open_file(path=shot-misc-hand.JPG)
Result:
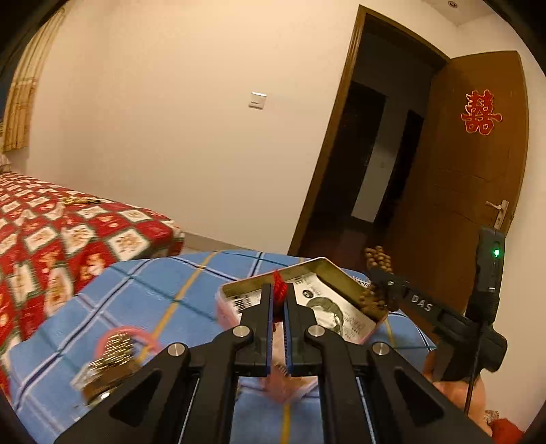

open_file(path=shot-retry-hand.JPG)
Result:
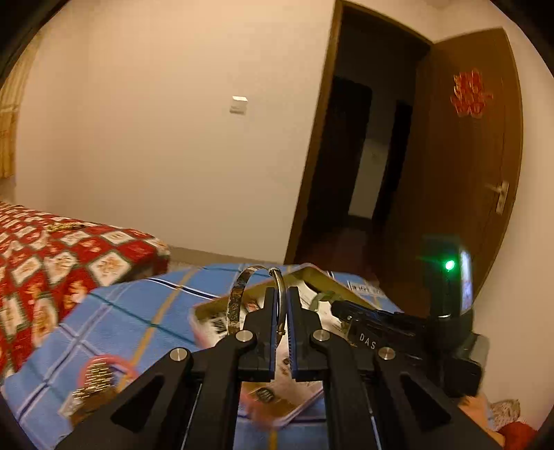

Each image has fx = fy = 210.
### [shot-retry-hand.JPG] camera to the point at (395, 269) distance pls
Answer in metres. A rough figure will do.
1.4 metres.

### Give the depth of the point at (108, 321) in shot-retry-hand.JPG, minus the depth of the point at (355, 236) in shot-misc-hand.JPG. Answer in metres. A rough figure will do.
-2.5 metres.

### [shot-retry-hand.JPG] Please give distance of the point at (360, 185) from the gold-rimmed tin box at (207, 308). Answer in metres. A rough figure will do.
3.1 metres.

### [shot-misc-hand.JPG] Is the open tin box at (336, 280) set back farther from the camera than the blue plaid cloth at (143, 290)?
Yes.

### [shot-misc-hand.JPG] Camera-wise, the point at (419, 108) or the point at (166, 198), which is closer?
The point at (166, 198).

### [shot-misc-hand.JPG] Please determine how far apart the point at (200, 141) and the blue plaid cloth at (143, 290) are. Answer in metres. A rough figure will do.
1.2 metres.

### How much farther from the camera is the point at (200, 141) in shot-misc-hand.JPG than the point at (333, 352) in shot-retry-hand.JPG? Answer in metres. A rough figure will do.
1.1 metres.

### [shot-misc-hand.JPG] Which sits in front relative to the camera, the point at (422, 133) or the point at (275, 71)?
The point at (275, 71).

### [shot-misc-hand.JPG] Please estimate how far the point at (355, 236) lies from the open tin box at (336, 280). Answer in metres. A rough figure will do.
2.5 metres.

